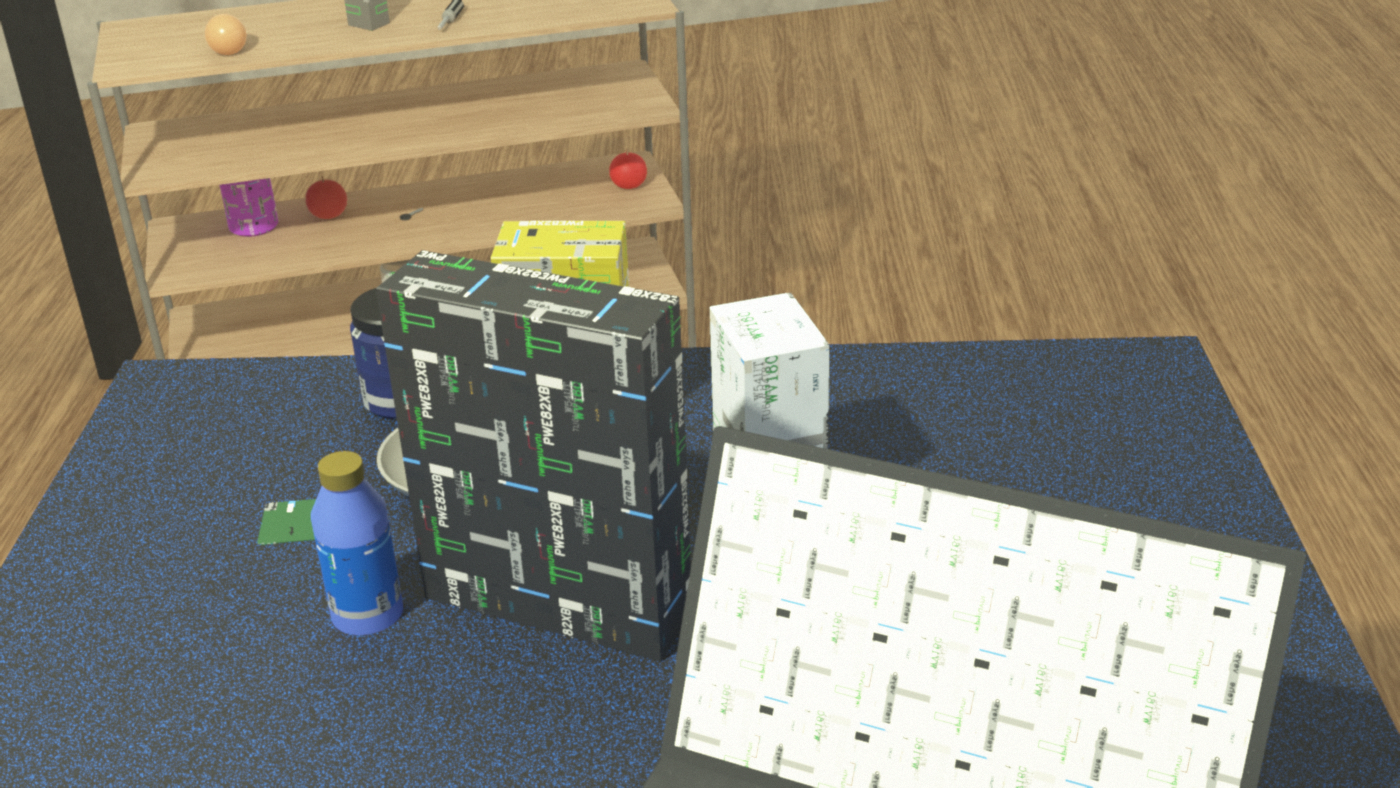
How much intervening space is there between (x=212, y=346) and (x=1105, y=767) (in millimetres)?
1957

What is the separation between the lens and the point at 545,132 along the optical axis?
2.415 meters

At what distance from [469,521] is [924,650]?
34.4 centimetres

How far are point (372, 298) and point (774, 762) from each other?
1.926 feet

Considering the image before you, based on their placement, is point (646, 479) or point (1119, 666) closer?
point (1119, 666)

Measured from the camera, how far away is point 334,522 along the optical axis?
3.584 feet

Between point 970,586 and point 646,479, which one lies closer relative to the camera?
point 970,586

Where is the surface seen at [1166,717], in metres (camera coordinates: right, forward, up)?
(0.264, 0.899, -0.183)

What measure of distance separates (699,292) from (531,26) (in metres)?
1.112

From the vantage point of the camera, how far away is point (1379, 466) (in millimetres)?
2761

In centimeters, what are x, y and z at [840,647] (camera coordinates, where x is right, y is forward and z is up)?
(8.6, 96.8, -15.5)

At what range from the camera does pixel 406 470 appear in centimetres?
111.1

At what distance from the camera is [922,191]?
12.294 feet

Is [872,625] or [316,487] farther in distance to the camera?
[316,487]

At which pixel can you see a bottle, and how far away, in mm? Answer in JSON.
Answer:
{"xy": [355, 548], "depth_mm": 1101}

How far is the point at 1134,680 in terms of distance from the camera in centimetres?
90.4

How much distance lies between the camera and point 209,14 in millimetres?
2419

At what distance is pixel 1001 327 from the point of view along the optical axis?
3.203 meters
